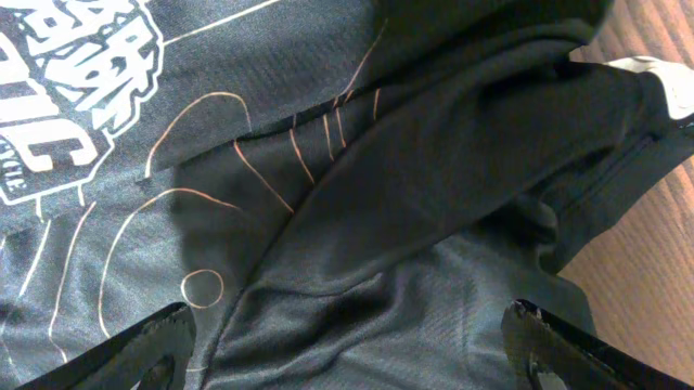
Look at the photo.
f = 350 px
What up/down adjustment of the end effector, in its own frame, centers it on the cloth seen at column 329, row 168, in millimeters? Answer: 34 millimeters up
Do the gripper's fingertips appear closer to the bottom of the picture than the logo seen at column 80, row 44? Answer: yes
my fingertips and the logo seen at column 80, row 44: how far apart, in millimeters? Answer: 100 millimeters
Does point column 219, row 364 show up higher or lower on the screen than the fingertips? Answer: lower
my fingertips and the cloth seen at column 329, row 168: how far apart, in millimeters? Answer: 42 millimeters
